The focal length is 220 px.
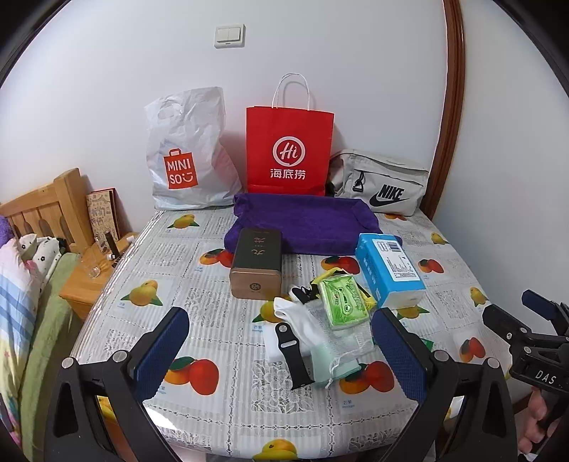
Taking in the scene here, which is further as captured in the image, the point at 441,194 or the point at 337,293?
the point at 441,194

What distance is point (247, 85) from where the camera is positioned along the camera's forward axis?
1.688ft

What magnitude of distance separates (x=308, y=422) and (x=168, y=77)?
2.871 ft

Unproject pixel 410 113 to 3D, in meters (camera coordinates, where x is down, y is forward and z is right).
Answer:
(-0.473, 0.568, 0.462)

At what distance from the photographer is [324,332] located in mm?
273

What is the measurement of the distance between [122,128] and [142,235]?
0.446m

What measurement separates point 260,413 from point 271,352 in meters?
0.090

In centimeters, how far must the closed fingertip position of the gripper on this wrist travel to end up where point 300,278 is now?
27.6

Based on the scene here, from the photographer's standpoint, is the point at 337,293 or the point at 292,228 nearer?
the point at 337,293

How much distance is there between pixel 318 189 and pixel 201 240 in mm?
351

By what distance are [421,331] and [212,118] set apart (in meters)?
0.616

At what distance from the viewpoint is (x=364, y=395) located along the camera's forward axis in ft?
0.749

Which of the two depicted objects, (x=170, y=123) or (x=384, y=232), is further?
(x=384, y=232)

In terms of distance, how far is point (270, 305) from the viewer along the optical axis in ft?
1.147

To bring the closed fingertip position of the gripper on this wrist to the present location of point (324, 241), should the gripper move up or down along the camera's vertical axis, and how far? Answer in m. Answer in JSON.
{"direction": "up", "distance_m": 0.046}

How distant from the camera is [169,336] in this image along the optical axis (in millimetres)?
83

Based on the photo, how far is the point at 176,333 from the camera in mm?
89

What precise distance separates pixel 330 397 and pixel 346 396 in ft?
0.073

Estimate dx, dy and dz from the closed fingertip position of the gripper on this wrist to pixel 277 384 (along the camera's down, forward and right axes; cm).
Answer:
(14.6, 11.5, -0.5)

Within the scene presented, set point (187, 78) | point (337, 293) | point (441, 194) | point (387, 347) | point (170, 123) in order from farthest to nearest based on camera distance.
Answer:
1. point (441, 194)
2. point (187, 78)
3. point (170, 123)
4. point (337, 293)
5. point (387, 347)

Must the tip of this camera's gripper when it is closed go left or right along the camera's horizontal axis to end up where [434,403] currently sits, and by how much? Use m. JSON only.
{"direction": "right", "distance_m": 0.047}

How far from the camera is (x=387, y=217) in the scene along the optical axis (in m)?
0.624

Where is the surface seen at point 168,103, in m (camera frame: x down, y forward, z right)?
(-0.328, 0.370, -0.256)

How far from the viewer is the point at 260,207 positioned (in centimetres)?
57.5

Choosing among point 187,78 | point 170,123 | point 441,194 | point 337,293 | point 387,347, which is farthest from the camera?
point 441,194

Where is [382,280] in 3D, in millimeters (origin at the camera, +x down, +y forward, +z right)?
(57, 334, 170)

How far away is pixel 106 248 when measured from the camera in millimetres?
636
